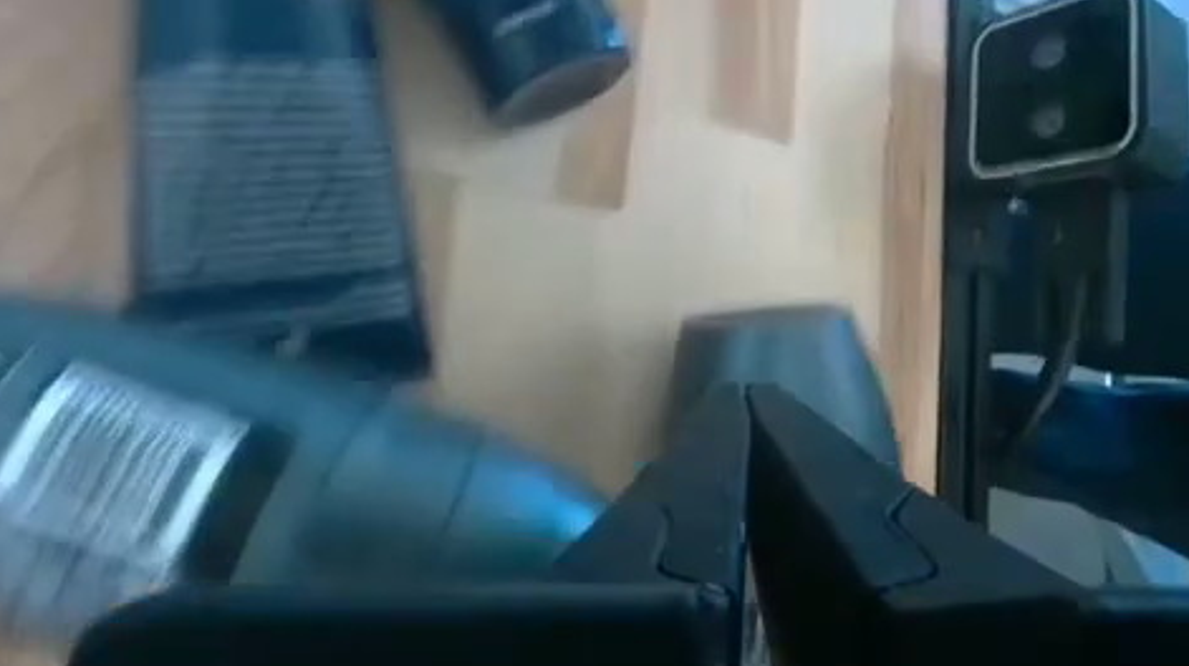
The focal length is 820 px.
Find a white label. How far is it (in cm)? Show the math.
Position in the image: (109, 470)
Edge pixels: (17, 429), (202, 503)
Apparent size = sqrt((202 - 17)**2 + (503 - 429)**2) = 199 px
True size ~ 2.3 cm
Depth = focal length * true size / apparent size = 820 * 2.3 / 199 = 9.5 cm
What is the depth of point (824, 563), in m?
0.069
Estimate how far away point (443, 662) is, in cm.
3.4
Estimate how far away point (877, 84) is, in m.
0.214
